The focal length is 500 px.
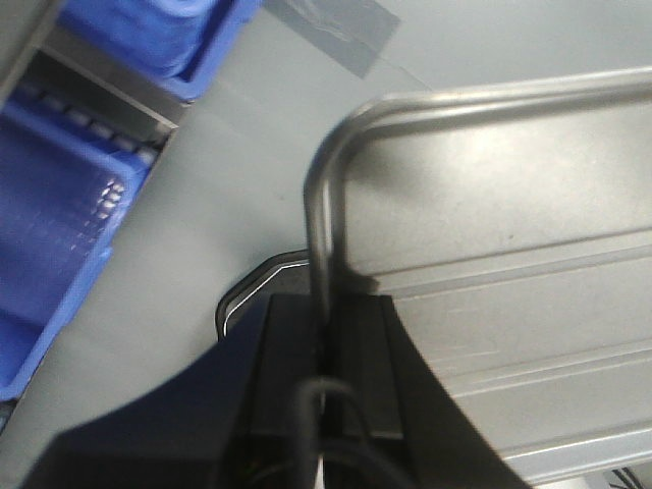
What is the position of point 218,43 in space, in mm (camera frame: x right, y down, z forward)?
(-111, -207, 596)

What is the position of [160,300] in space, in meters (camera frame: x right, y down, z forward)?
(-0.315, 0.164, 1.043)

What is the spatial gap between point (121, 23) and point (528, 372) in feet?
1.569

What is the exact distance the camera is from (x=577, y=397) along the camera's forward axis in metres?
0.172

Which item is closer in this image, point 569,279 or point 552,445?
point 569,279

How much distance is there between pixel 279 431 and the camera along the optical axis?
77 millimetres

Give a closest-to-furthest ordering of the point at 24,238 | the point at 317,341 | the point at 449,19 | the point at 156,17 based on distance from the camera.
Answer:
the point at 317,341
the point at 156,17
the point at 24,238
the point at 449,19

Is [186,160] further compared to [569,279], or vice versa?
[186,160]

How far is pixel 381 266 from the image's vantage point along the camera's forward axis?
12.4cm

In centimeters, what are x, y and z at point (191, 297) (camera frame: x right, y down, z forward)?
(-25.4, 16.1, 105.0)

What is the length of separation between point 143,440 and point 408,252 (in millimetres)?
78

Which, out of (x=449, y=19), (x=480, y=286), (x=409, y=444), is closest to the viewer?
(x=409, y=444)

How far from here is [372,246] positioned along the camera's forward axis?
0.121m

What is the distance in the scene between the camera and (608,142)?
5.07 inches

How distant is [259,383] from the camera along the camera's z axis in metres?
0.085

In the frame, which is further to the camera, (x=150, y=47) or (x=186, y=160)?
(x=186, y=160)

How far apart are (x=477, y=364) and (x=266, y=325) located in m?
0.084

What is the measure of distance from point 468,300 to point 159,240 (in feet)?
3.096

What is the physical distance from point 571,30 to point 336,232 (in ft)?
3.521

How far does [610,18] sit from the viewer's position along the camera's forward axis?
992 millimetres

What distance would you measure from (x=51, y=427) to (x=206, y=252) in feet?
1.600

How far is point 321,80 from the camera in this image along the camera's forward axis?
972mm

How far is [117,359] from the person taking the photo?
105.9 centimetres
